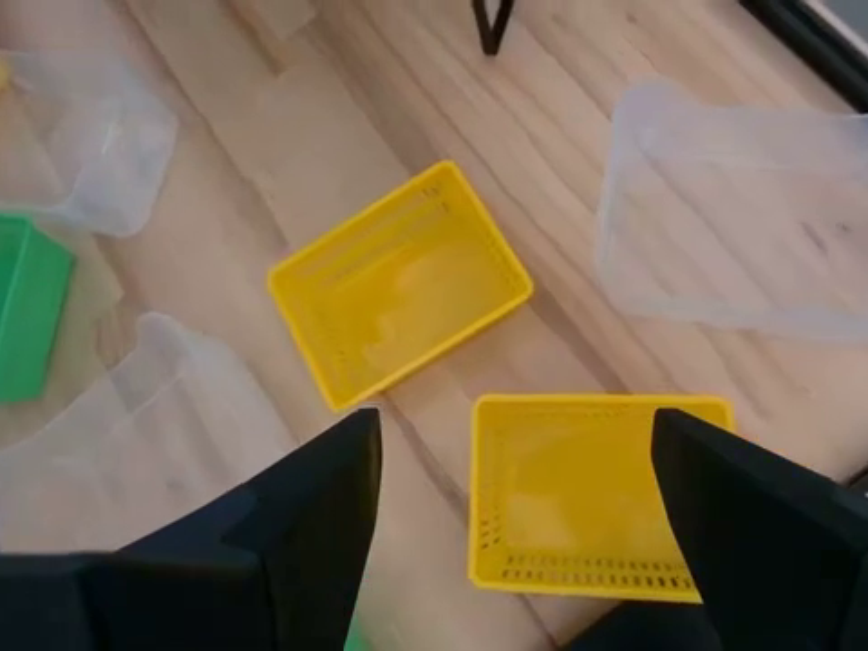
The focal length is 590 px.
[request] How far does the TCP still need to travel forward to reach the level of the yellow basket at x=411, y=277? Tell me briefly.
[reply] Around 334 mm to go.
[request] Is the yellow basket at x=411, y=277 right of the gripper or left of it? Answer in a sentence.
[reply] Pretty sure it's left.
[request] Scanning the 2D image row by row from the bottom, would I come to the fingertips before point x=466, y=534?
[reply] No.
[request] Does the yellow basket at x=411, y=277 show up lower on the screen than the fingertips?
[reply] No.
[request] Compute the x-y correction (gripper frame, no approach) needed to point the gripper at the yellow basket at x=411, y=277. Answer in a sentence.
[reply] It's 54 mm to the left and 63 mm down in the gripper's frame.
